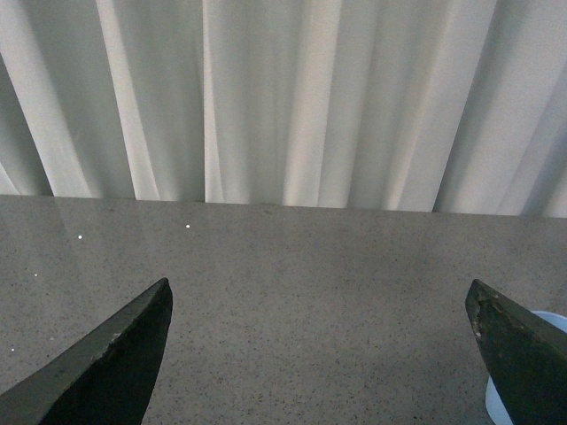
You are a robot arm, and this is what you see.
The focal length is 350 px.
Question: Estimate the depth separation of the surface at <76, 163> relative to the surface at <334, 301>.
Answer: 0.166 m

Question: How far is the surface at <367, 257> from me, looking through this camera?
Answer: 0.550 m

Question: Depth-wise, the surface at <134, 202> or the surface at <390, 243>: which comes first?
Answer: the surface at <390, 243>

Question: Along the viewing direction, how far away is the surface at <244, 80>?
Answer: 0.551 m

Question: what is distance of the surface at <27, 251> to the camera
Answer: 0.536 m

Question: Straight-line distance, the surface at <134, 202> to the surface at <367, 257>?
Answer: 0.443 m

